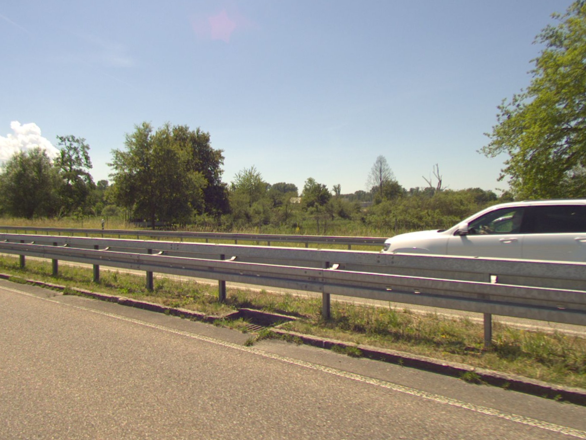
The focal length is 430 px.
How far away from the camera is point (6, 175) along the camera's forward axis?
5799cm

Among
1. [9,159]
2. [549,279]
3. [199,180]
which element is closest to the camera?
[549,279]

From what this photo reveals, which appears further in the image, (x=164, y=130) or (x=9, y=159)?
(x=9, y=159)

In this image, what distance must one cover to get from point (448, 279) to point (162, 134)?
36126mm

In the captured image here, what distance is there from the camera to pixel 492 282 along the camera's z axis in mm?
5123

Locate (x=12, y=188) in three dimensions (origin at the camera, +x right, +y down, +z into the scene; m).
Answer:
(-38.70, -4.21, 56.00)

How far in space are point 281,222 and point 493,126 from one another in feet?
143

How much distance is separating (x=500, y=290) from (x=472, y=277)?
788 millimetres

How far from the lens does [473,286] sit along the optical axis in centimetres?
467

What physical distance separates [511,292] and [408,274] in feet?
4.55

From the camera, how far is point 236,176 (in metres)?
70.8

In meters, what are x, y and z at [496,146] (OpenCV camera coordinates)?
(10.93, -3.87, 24.49)

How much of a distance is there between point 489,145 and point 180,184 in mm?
24925

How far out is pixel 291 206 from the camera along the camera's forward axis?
6531cm

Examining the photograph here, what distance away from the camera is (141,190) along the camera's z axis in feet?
120

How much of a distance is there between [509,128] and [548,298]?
20364mm

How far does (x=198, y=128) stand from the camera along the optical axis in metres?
56.1

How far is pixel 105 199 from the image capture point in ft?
117

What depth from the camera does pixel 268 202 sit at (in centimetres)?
6493

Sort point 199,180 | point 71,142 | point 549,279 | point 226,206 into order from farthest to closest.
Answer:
point 71,142 > point 226,206 > point 199,180 > point 549,279

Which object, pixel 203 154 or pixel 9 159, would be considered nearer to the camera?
pixel 203 154

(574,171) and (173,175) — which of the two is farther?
(173,175)

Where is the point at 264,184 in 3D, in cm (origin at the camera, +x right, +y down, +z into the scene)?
(-494, -580, 7200)
